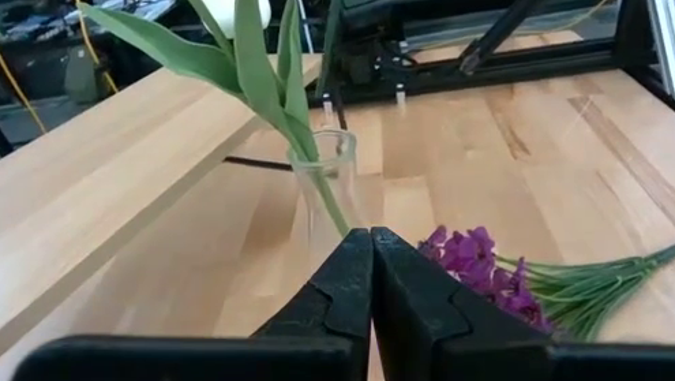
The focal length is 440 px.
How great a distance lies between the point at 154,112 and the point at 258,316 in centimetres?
19.9

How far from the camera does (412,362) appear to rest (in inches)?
2.81

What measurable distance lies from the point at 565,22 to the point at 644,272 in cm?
54.7

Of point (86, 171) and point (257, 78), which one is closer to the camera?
point (257, 78)

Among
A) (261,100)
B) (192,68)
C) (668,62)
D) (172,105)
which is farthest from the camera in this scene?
(668,62)

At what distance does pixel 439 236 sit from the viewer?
1.074ft

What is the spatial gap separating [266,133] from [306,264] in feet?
0.938

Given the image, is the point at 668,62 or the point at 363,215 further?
the point at 668,62

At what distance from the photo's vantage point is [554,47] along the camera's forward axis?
2.173 ft

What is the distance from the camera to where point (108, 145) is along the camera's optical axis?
1.122 feet

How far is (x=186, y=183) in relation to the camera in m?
0.286

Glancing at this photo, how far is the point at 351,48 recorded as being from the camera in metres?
0.619

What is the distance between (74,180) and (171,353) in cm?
31.8

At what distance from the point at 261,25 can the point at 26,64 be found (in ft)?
7.525

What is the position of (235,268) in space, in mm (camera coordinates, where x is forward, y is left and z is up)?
(423, 99, -74)

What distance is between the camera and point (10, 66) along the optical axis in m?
1.936

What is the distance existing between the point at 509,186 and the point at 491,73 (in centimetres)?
25.1

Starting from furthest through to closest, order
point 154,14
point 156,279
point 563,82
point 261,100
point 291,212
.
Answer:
point 154,14
point 563,82
point 291,212
point 156,279
point 261,100

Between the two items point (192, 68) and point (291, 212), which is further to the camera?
point (291, 212)

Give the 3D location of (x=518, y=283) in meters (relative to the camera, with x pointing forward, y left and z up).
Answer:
(0.285, -0.114, -0.058)

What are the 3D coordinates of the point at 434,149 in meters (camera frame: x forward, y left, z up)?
(0.533, -0.115, 0.049)

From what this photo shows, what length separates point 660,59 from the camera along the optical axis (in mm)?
548

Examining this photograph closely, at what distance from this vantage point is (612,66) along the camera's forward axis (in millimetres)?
622
